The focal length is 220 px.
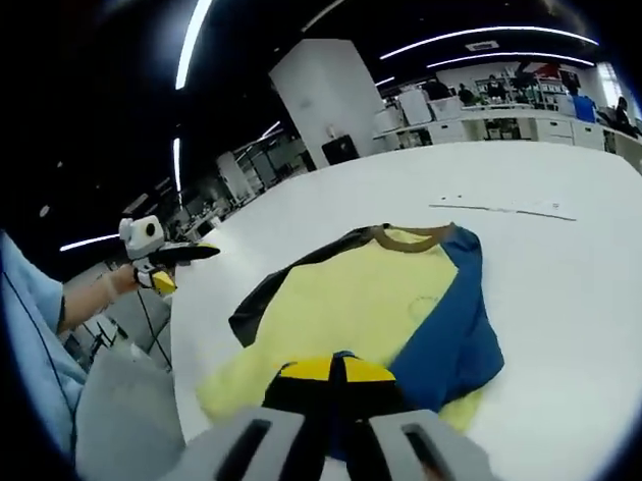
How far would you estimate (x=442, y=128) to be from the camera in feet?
5.328

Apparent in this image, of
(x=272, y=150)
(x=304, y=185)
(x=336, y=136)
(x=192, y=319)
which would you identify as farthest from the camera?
(x=272, y=150)

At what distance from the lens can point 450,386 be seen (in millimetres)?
103

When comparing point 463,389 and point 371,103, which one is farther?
point 371,103

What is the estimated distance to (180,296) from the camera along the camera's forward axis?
615 mm

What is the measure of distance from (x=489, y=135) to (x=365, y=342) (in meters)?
4.705

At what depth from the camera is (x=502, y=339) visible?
122 mm

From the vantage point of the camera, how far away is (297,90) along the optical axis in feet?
8.509

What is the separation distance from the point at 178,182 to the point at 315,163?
3967mm

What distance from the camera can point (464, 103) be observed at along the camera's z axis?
3546 millimetres

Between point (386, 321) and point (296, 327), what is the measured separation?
0.326 feet

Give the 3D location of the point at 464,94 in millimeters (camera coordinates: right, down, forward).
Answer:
(3326, -3629, 3426)

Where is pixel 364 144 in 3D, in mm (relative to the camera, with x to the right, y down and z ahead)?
(534, -1235, 2519)

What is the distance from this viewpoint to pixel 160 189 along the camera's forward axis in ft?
14.402

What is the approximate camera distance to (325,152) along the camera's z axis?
8.274 ft

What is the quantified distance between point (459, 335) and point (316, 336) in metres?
0.135

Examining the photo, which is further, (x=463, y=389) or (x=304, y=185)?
(x=304, y=185)

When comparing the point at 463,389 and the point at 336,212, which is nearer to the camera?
the point at 463,389

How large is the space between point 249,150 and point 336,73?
348.6 centimetres

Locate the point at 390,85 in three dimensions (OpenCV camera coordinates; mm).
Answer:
(1645, -3913, 4138)

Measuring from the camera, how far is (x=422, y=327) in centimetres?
15.7

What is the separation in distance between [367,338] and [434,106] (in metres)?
2.281

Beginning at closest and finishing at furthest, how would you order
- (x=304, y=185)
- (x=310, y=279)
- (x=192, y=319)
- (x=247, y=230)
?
1. (x=310, y=279)
2. (x=192, y=319)
3. (x=247, y=230)
4. (x=304, y=185)
